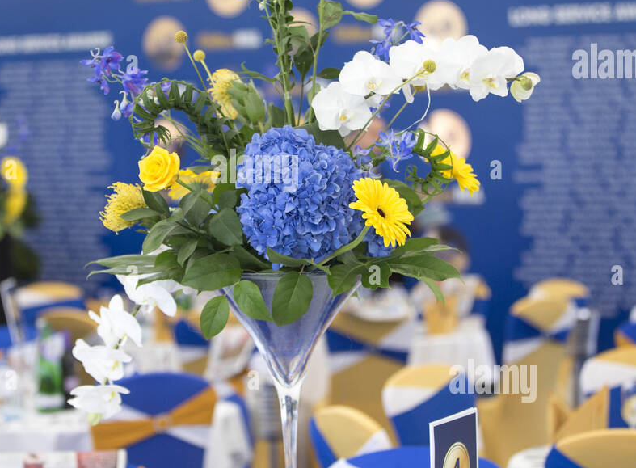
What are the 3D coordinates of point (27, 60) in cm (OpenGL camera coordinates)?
(-225, 134, -728)

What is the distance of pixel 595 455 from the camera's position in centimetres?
234

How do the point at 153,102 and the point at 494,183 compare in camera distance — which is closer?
the point at 153,102

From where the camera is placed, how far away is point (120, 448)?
304 centimetres

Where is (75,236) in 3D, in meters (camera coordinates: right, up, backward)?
(-1.84, -0.02, -7.19)

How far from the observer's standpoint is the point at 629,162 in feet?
20.7

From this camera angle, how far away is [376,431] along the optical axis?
263 centimetres

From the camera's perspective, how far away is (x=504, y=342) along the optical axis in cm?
594

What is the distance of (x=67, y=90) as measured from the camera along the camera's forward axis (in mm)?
7168

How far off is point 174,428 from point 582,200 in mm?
4054

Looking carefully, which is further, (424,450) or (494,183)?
(494,183)

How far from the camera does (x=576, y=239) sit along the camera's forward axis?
644cm

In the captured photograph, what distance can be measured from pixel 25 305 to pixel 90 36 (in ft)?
8.13

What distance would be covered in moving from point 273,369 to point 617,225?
5398 millimetres

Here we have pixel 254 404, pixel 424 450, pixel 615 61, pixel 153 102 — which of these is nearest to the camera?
pixel 153 102

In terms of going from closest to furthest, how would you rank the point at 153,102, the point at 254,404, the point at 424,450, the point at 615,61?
the point at 153,102 < the point at 424,450 < the point at 254,404 < the point at 615,61

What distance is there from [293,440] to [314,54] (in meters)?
0.53

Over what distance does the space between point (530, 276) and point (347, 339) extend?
2145mm

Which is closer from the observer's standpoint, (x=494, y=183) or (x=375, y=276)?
(x=375, y=276)

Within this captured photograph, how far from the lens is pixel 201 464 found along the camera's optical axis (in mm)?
3161

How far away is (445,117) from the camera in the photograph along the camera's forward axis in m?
6.66

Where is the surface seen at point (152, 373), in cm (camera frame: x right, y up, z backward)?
(-53, -44, -306)

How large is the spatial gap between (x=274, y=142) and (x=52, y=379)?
98.9 inches
